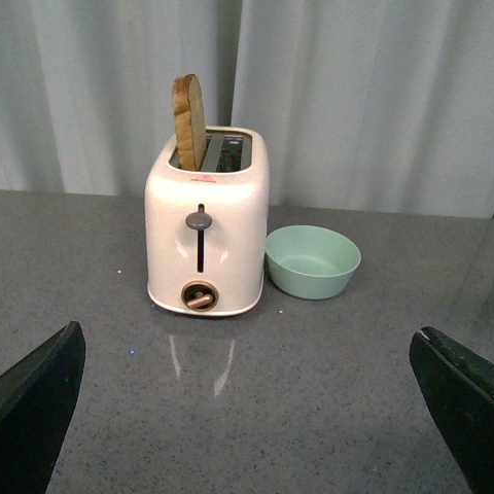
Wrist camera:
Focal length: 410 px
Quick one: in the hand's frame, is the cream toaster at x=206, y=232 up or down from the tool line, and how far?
11.0 centimeters down
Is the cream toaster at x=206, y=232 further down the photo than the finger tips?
no
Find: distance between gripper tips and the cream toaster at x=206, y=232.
29.4 centimeters
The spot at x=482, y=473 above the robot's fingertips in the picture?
no
